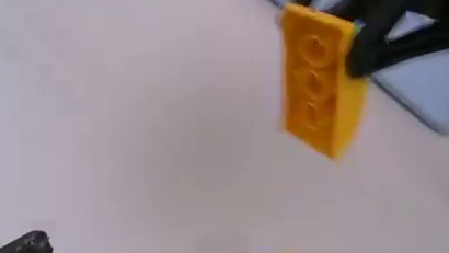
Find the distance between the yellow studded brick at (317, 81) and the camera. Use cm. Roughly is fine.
18
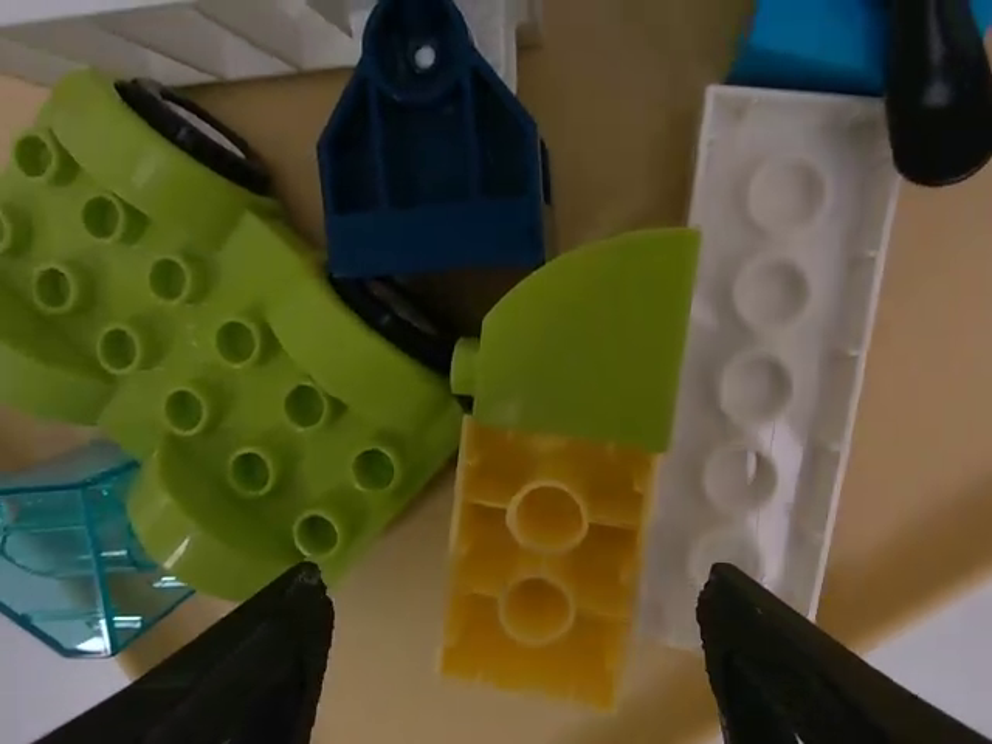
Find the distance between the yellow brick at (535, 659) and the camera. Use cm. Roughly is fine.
10
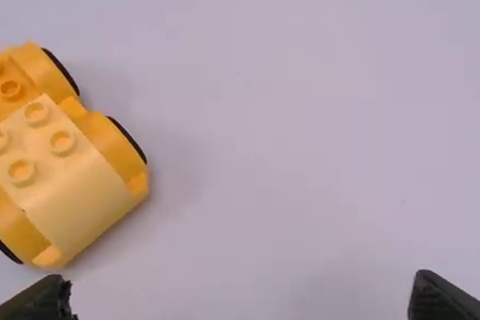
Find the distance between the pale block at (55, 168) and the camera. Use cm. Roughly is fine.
15
